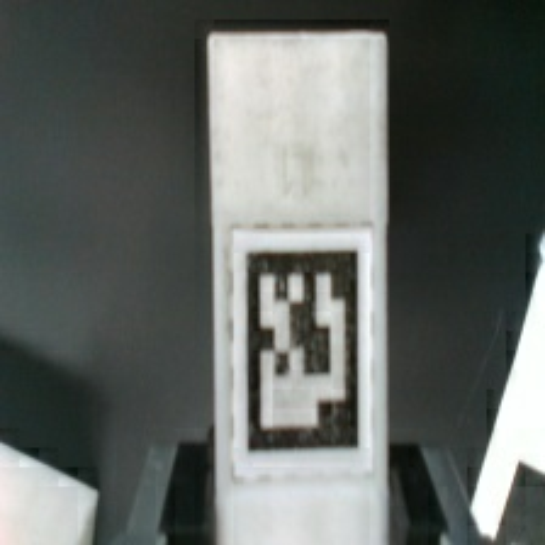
A straight line from the surface at x=45, y=285 to the surface at x=512, y=456 would be 15.6 centimeters long.
Measured point to point, the surface at x=66, y=278 and the surface at x=98, y=37 are 4.4 centimeters apart.
The surface at x=132, y=268 lies at roughly 12.2 centimeters from the camera.
